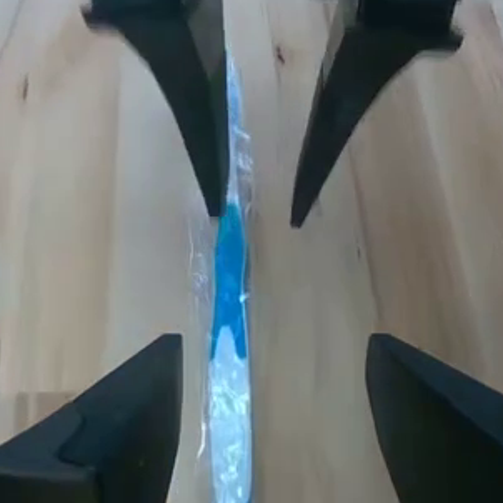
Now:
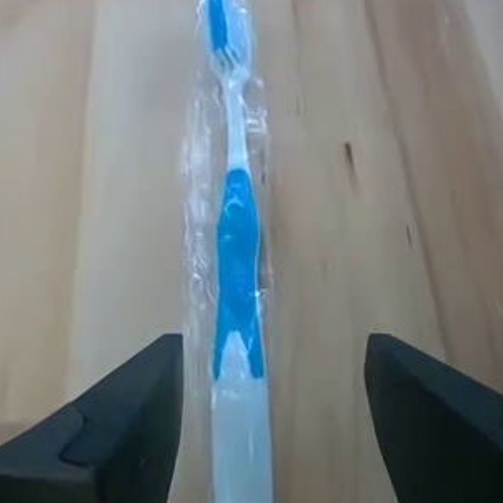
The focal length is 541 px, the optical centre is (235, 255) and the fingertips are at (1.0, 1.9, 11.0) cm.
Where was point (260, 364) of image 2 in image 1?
[244, 351]
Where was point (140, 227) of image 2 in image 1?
[156, 249]
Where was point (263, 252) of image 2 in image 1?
[248, 267]
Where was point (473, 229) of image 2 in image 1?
[408, 248]
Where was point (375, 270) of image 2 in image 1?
[333, 280]
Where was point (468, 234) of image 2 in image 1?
[404, 252]
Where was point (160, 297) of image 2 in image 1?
[170, 298]
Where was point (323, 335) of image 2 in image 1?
[292, 329]
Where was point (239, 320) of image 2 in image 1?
[229, 318]
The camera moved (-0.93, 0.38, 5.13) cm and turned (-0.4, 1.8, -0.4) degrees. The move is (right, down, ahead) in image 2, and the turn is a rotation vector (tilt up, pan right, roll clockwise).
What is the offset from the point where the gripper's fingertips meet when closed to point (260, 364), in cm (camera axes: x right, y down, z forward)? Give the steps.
Same point in image 1: (244, 351)
Lens distortion: small
Without the rotation = (244, 351) rotated by (0.4, -1.8, 0.4) degrees = (226, 347)
Parallax in x = 226 - 260 = -34 px
Pixels from centre = 226 - 235 = -9 px
Depth = (focal length * move right - pixels from centre * move ahead) / parallax = (541 * (-0.93) - (-9) * 5.13) / (-34) = (-503.13 - (-46.17)) / (-34) = -456.96 / (-34) = 13.4 cm
Right of the camera = (x - centre x) * depth / focal length = (260 - 235) * 13.4 / 541 = 0.6 cm
Down from the camera = (y - centre y) * depth / focal length = (364 - 255) * 13.4 / 541 = 2.7 cm
Offset = (right, down, depth) - fingertips = (0.6, 2.7, 13.4) - (1.0, 1.9, 11.0) = (-0.4, 0.8, 2.4) cm
If I closed now, would that point be between the fingertips? no
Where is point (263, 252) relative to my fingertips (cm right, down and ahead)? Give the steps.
Same point in image 1: (248, 267)
Lens distortion: small
Without the rotation = (248, 267) rotated by (0.4, -1.8, 0.4) degrees = (231, 263)
Parallax in x = 231 - 263 = -32 px
Pixels from centre = 231 - 235 = -4 px
Depth = (focal length * move right - pixels from centre * move ahead) / parallax = (541 * (-0.93) - (-4) * 5.13) / (-32) = (-503.13 - (-20.52)) / (-32) = -482.61 / (-32) = 15.1 cm
Right of the camera = (x - centre x) * depth / focal length = (263 - 235) * 15.1 / 541 = 0.8 cm
Down from the camera = (y - centre y) * depth / focal length = (252 - 255) * 15.1 / 541 = -0.1 cm
Offset = (right, down, depth) - fingertips = (0.8, -0.1, 15.1) - (1.0, 1.9, 11.0) = (-0.2, -2.0, 4.1) cm
If I closed now, would that point be between the fingertips? no
